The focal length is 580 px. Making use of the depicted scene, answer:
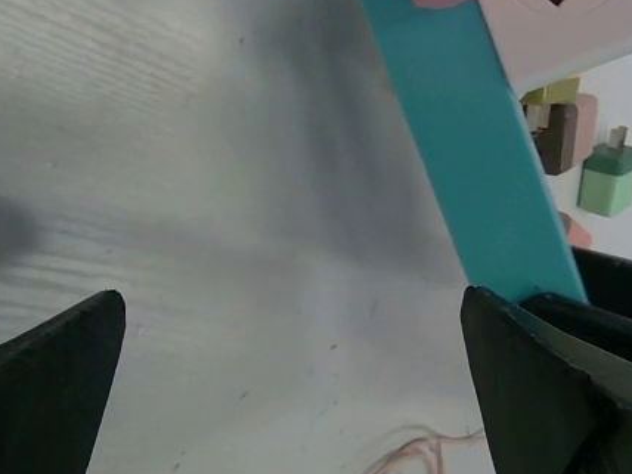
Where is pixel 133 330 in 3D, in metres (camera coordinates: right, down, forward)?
(-0.061, 0.031, 0.195)

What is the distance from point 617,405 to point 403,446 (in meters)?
0.280

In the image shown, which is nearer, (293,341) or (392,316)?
(293,341)

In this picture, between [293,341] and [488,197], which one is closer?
[488,197]

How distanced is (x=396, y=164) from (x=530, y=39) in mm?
119

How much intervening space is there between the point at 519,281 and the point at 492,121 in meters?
0.049

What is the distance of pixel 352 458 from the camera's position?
30.7 cm

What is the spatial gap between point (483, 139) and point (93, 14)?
114 millimetres

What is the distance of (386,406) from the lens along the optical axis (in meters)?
0.314

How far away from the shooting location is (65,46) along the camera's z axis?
153 mm

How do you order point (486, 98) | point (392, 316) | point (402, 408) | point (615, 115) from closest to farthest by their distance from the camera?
point (486, 98) < point (392, 316) < point (402, 408) < point (615, 115)

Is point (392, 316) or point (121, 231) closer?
point (121, 231)

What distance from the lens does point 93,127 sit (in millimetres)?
165

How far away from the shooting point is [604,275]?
21.1 cm

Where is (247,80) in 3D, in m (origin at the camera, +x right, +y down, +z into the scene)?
(-0.023, -0.054, 0.195)

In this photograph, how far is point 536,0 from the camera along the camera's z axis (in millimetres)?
142

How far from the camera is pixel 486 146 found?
0.161 metres

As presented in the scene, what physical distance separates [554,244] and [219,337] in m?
0.124

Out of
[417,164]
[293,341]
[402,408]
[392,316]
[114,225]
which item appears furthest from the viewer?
[402,408]

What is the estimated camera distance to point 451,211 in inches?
6.72

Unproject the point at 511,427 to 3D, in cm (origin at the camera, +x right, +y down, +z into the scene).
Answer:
(3.9, 3.8, 11.6)

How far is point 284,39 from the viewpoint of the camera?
0.657 ft

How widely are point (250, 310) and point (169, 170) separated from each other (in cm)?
6.9
